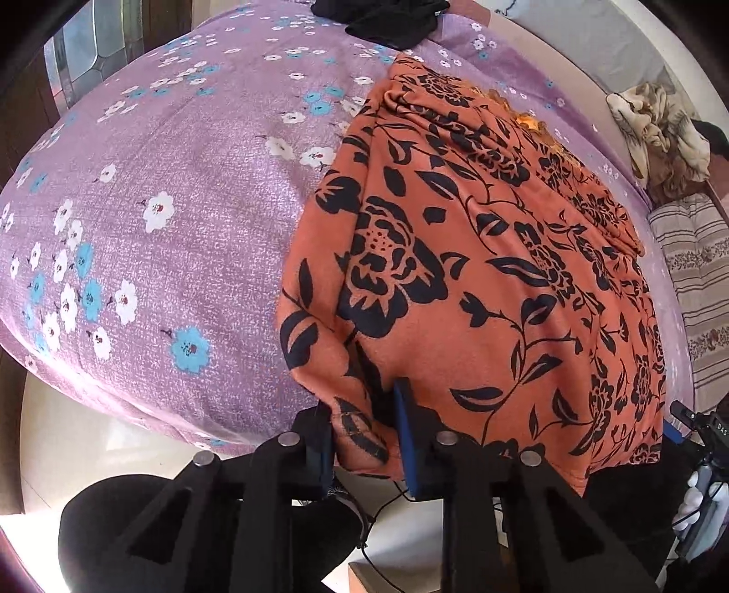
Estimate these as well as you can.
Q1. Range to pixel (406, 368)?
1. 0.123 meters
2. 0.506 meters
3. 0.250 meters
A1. 1. 0.123 meters

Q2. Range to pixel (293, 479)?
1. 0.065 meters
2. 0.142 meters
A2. 1. 0.065 meters

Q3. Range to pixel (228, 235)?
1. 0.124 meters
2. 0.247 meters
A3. 1. 0.124 meters

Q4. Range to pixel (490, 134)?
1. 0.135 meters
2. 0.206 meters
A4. 2. 0.206 meters

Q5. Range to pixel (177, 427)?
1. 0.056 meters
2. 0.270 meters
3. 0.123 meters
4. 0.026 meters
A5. 3. 0.123 meters

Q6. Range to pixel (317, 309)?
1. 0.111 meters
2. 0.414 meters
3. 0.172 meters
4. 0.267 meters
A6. 1. 0.111 meters

